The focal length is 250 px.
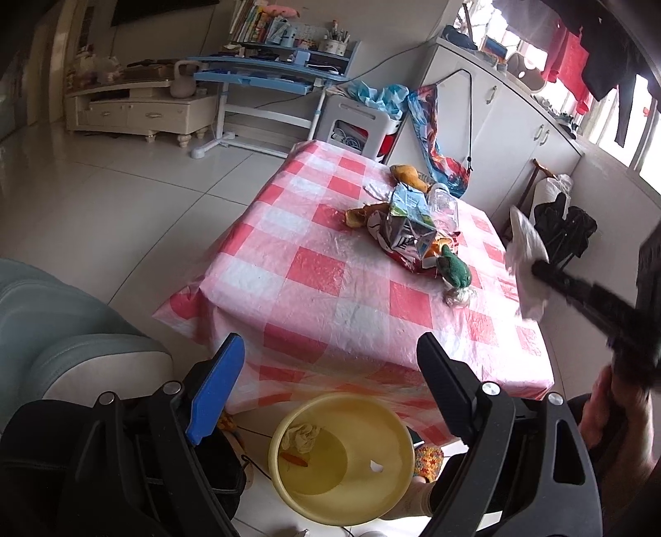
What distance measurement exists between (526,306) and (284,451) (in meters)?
0.509

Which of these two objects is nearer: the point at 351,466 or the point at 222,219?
the point at 351,466

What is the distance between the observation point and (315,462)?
0.435 metres

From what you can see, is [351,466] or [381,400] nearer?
[381,400]

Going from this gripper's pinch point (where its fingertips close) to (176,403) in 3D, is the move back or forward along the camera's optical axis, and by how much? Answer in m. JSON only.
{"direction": "back", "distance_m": 0.066}

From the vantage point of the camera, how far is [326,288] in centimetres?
25.3

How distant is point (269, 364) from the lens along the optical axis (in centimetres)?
27.6

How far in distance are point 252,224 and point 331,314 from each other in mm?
139

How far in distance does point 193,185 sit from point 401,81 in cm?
125.5

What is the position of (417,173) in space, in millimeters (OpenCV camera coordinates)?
(198, -212, 518)

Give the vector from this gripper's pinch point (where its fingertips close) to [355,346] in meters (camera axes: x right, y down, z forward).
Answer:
(0.024, 0.034, 0.085)

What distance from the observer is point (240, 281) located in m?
0.223

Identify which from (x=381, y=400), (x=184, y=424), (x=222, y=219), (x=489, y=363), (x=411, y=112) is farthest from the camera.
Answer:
(x=411, y=112)

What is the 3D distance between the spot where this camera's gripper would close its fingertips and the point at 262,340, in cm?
11.7

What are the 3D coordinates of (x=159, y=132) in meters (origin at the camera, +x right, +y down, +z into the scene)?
(-1.165, -0.935, 1.279)

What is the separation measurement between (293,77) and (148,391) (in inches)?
46.91

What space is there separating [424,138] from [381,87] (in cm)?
43.4

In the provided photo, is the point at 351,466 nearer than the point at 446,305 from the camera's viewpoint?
No

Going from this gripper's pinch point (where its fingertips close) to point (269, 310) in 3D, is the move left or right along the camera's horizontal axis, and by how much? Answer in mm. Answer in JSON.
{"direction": "left", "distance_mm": 51}

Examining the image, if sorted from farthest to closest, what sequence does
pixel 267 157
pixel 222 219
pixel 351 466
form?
pixel 267 157
pixel 222 219
pixel 351 466

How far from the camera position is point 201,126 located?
4.023ft

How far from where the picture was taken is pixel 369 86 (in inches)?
46.61

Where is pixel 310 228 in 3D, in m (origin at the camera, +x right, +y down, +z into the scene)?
(-0.023, -0.050, 0.313)

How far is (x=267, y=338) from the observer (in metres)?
0.221

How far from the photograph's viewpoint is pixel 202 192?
38.88 inches

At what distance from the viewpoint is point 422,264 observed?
1.013 ft

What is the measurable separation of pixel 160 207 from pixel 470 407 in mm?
1114
